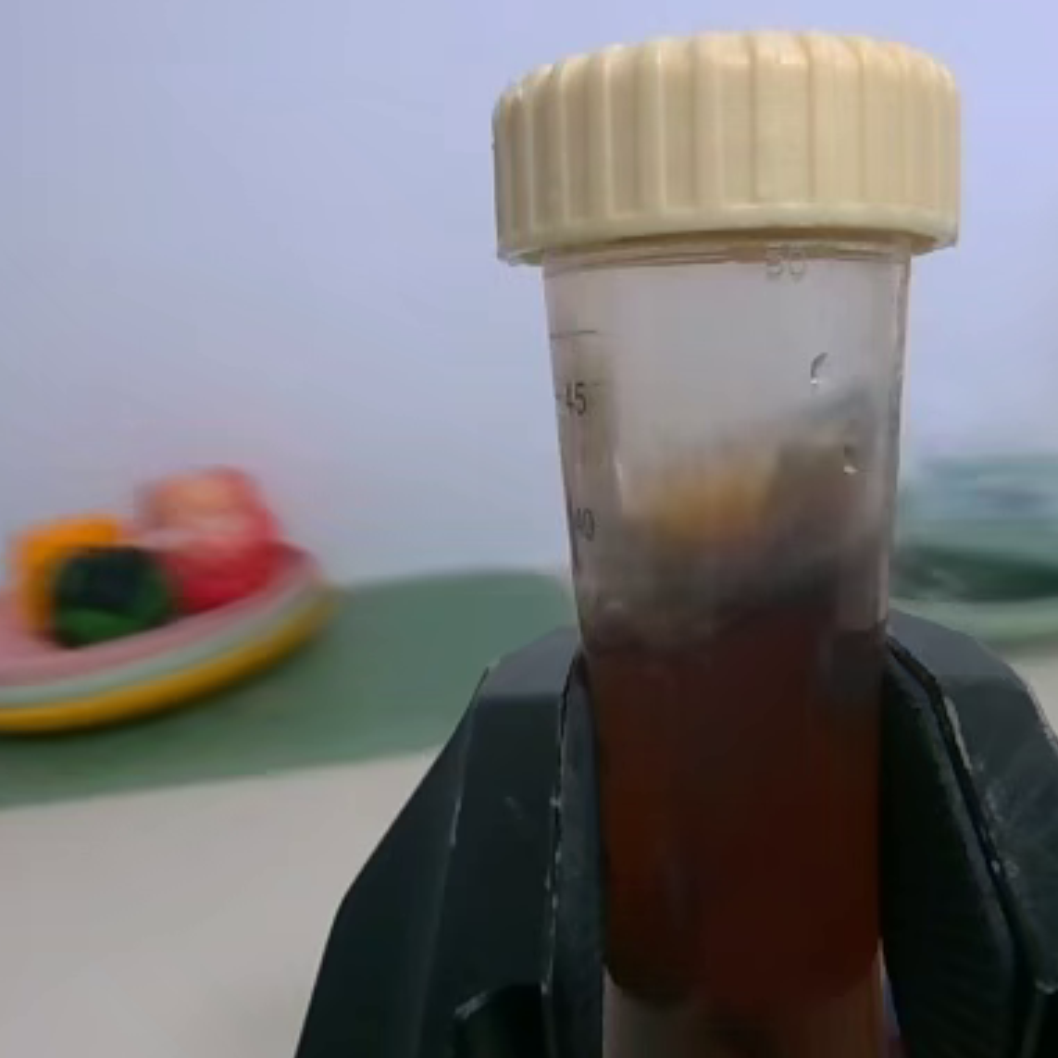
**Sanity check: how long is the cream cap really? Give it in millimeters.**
31 mm

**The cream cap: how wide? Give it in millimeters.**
11 mm

